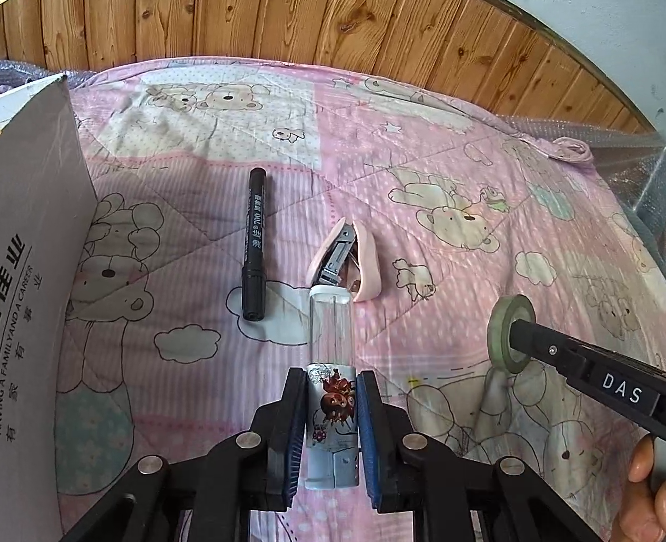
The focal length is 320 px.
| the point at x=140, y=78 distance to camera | 34 centimeters |
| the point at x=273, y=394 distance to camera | 17 centimeters |
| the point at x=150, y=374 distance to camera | 15 centimeters |
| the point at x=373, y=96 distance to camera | 42 centimeters |
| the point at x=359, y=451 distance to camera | 10 centimeters |
